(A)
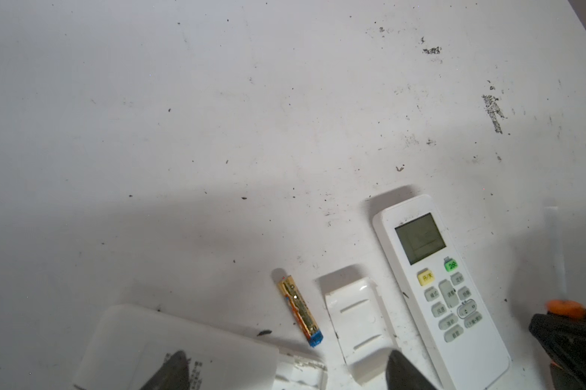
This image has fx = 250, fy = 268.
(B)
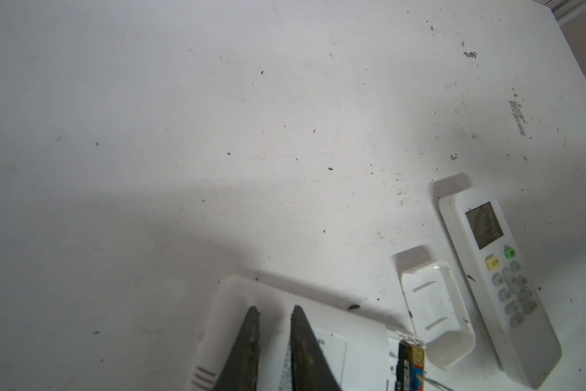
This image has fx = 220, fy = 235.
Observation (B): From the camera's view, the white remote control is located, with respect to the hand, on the right.
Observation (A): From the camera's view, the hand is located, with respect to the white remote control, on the left.
